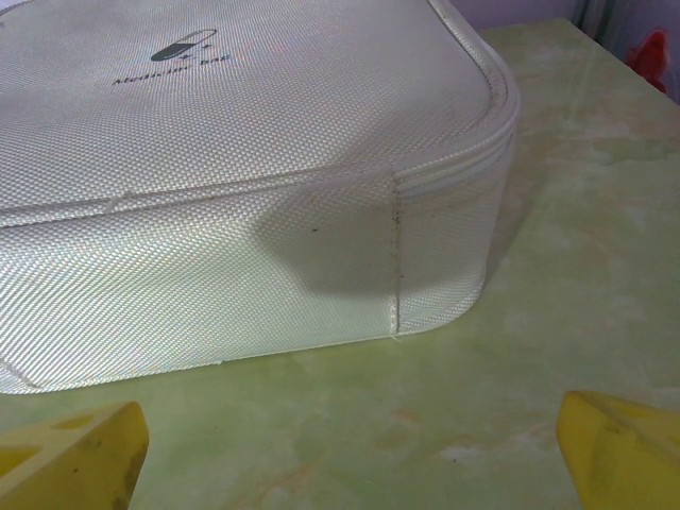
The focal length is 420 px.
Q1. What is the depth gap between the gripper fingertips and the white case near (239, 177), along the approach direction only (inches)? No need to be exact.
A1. 2in more.

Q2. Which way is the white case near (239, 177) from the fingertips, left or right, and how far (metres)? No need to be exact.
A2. My estimate is 0.03m left.

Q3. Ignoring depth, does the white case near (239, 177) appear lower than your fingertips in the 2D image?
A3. No.

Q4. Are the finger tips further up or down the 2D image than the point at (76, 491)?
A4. The finger tips are further up in the 2D image.

